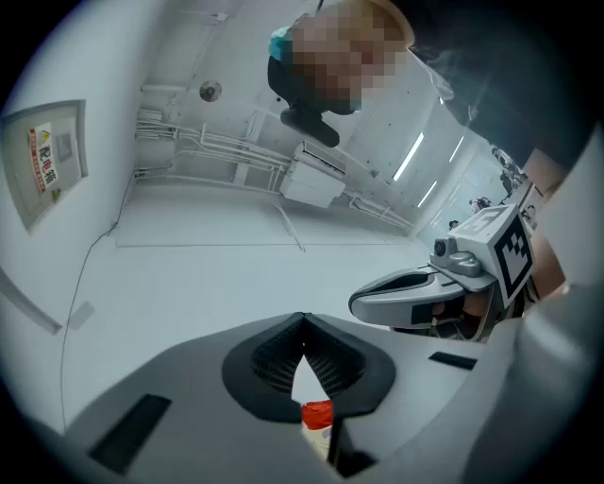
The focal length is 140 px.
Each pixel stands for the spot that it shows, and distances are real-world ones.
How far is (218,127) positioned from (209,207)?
0.95 m

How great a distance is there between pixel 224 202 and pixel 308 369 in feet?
5.67

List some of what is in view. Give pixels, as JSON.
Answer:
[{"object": "container", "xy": [316, 412]}]

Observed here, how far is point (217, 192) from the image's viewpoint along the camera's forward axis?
158.4 cm

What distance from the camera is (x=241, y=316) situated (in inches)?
29.84

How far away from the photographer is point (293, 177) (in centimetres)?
172.3

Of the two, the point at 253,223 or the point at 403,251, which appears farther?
the point at 403,251

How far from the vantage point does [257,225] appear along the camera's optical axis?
4.803 feet

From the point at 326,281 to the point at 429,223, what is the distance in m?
6.13

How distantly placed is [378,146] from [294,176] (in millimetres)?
2103

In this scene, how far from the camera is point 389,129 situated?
7.094 ft

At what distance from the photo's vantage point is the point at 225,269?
932 mm

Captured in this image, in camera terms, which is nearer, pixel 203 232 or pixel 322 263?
pixel 203 232

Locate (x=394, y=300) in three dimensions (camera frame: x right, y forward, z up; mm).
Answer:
(76, 100, -46)

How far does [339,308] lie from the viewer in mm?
1119

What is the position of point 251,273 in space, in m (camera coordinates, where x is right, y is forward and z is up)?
(-0.366, 1.011, -0.224)

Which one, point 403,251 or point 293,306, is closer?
point 293,306

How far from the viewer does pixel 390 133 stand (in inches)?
87.66
